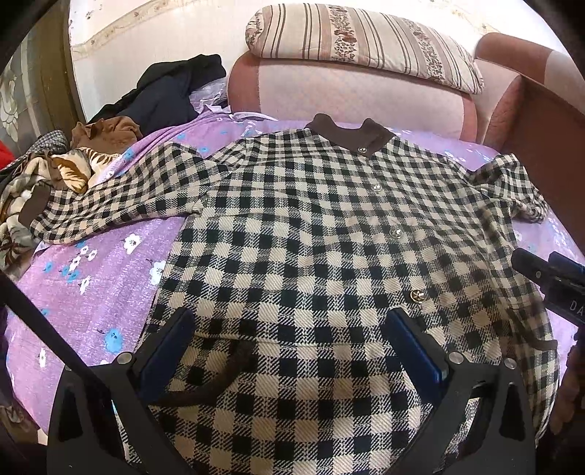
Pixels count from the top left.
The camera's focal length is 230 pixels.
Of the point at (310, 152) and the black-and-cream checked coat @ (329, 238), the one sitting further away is the point at (310, 152).
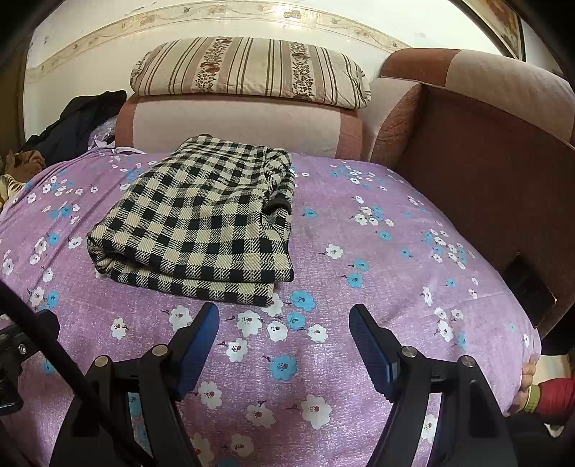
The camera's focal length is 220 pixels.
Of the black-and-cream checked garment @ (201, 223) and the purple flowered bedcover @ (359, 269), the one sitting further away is the purple flowered bedcover.
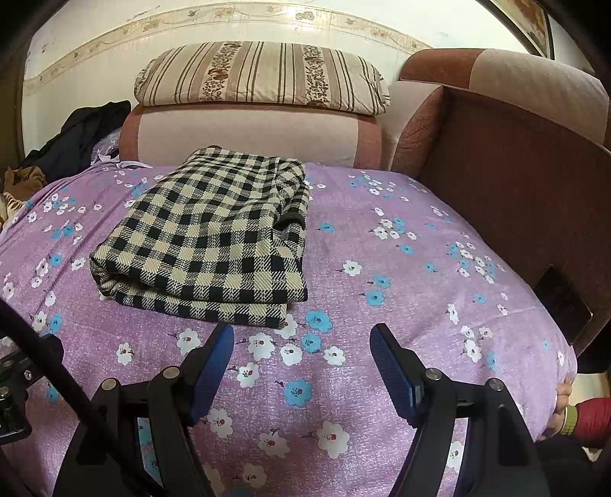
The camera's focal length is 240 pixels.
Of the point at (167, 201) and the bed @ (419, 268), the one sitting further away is the bed @ (419, 268).
